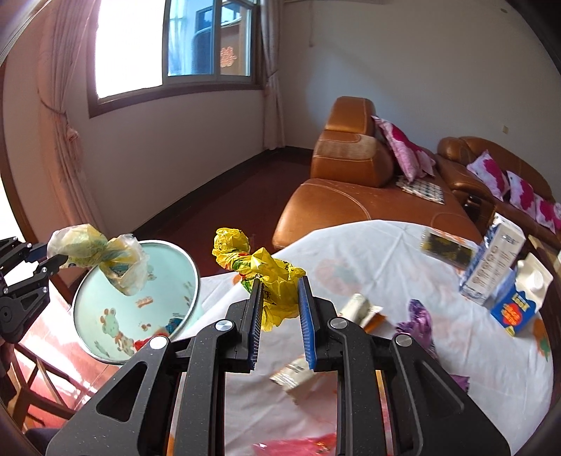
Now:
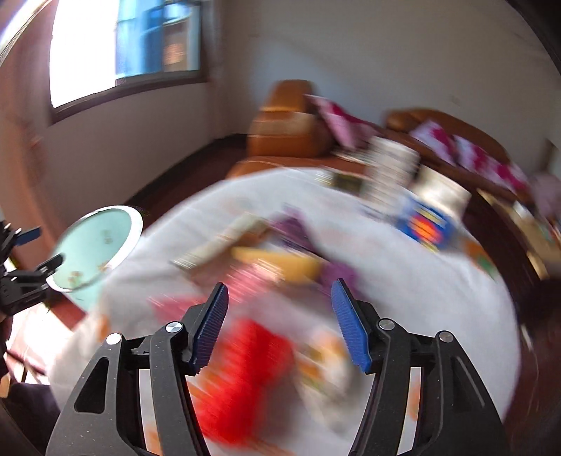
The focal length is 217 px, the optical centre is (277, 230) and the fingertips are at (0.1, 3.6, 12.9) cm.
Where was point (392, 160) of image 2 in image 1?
[507, 244]
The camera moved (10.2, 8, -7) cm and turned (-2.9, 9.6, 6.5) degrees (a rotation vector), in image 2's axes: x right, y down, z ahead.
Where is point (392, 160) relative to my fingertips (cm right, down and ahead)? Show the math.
Match in image 1: (507, 244)
Lens distortion: too large to triangulate
Estimated depth ≈ 27.7 cm
Right of the camera ≈ 17.1 cm
Down from the camera ≈ -10.3 cm
From the fingertips = (right, down, depth) - fingertips = (17.1, -10.3, 27.7) - (0.1, 3.6, 12.9) = (17.0, -13.9, 14.8) cm
Would the fingertips close on that exact spot? no
